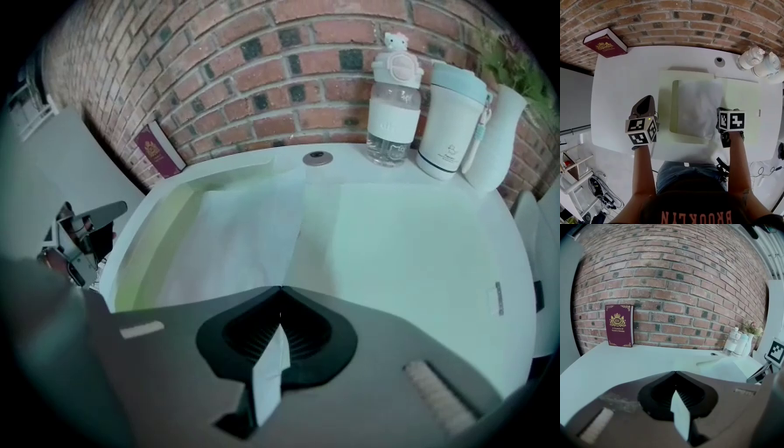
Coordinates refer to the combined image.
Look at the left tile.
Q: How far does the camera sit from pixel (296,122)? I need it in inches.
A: ~10.1 inches
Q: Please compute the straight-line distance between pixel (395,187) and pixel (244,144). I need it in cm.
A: ~36.6 centimetres
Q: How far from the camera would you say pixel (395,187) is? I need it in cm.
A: ~15.8 centimetres
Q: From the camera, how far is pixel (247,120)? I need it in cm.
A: ~27.1 centimetres
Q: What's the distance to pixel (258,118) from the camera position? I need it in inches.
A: ~10.4 inches
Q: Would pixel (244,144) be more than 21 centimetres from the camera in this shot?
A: yes
